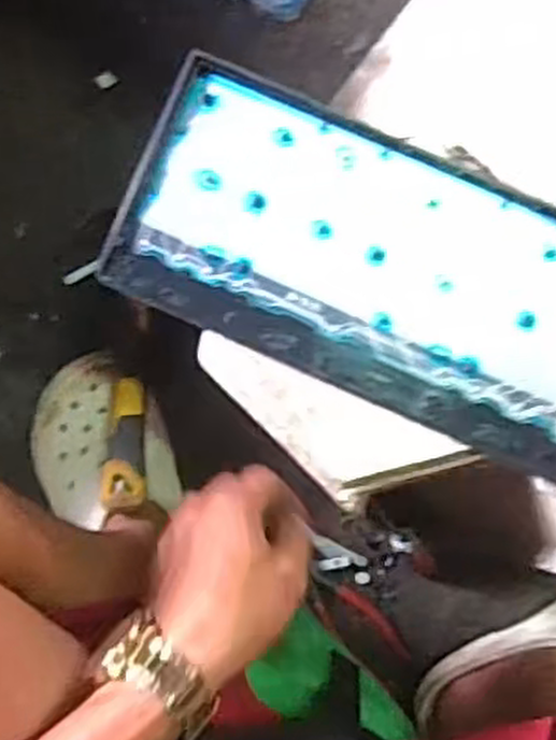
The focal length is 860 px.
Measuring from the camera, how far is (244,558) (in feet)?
1.416

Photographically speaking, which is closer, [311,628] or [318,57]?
[311,628]

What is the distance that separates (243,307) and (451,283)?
0.120 metres

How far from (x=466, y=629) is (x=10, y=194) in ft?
1.765

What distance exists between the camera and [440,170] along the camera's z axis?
0.492 meters

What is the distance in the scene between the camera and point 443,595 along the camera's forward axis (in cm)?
74.2

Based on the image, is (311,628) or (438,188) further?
(311,628)

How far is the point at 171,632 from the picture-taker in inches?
16.21

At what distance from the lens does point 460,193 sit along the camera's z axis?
490 mm

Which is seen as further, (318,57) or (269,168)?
(318,57)

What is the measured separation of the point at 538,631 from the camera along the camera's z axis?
0.690 m

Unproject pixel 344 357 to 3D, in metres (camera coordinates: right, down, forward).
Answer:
(0.038, -0.007, 0.496)

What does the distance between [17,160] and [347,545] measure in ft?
1.434

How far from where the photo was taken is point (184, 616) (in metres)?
0.417

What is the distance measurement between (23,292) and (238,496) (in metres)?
0.354

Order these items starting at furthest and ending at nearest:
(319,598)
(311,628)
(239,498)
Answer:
(319,598) > (311,628) > (239,498)

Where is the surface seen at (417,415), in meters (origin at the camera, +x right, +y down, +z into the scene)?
(0.080, 0.026, 0.499)

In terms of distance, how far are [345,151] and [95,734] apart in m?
0.331

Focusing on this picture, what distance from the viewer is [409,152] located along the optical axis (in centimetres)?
49.4

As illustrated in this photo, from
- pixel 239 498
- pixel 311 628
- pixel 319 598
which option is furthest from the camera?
pixel 319 598

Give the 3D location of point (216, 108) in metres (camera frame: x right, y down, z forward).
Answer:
(-0.036, -0.151, 0.488)

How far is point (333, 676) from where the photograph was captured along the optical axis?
595mm

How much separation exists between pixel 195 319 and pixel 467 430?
0.556 feet
